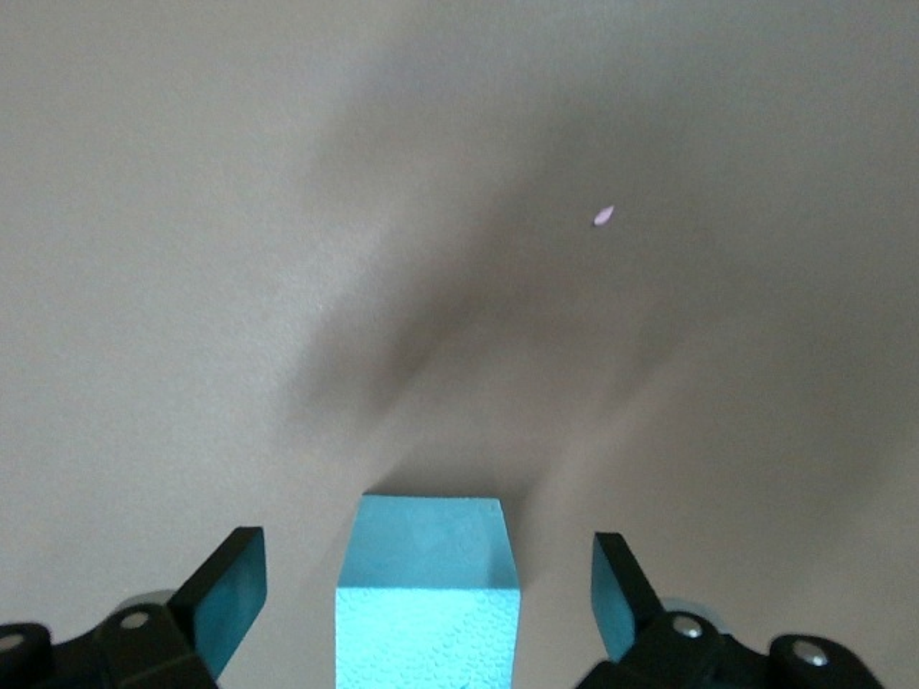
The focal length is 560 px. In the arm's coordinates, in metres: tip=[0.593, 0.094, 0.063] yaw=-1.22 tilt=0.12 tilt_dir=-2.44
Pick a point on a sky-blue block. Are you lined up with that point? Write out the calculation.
Sky-blue block: at (428, 584)
Going straight down, the gripper lands at: (432, 464)
Gap right in the picture ≈ -0.001 m
Gap up in the picture ≈ -0.015 m
Picture right, in the arm's axes = (cos(yaw), sin(yaw)) = (cos(-1.22), sin(-1.22)) = (0.344, -0.939)
Picture up, in the arm's axes = (-sin(yaw), cos(yaw)) = (0.939, 0.344)
Move = gap right * picture right + gap up * picture up = -0.001 * (0.344, -0.939) + (-0.015) * (0.939, 0.344) = (-0.014, -0.004) m
Target = tip + move = (0.593, 0.094) + (-0.014, -0.004) = (0.579, 0.090) m
Distance to move = sqrt((-0.014)^2 + (-0.004)^2) = 0.015 m
Lined up (within 0.02 m)? 0.015 < 0.02, so yes
